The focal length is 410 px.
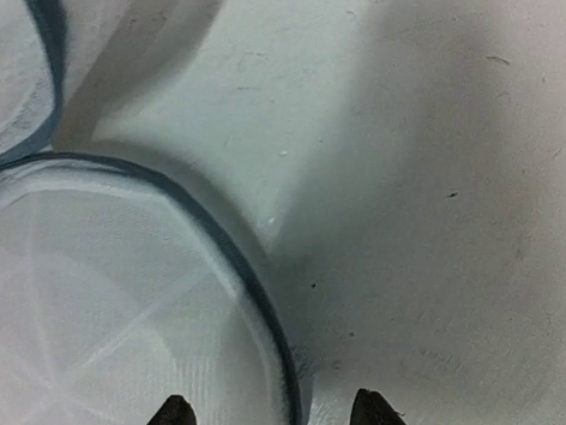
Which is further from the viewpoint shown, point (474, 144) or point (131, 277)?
point (131, 277)

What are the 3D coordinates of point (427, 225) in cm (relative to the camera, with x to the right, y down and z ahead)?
(4.1, 0.4, 11.3)

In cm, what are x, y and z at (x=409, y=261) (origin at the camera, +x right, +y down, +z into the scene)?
(3.6, 1.4, 11.5)

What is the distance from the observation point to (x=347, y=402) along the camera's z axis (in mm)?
120

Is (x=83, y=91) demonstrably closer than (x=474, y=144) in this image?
No

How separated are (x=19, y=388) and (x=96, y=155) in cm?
11.5

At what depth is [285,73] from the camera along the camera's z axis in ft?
0.395

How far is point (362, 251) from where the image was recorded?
117 millimetres

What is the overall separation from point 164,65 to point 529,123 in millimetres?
117

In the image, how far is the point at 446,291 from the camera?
0.113 metres

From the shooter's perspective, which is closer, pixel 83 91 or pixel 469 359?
pixel 469 359

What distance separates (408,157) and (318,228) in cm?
3.3

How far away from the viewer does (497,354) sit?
4.31 inches

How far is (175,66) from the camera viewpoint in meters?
0.128

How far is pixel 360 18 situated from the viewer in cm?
11.5

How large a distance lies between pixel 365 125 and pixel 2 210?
5.70 inches

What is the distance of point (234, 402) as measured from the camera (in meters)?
0.127

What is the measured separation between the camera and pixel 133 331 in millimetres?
134

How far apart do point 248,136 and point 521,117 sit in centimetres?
8.3

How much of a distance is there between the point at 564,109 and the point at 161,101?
0.129 m

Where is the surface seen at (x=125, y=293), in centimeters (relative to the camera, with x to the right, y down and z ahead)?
(-5.4, 2.8, 13.4)
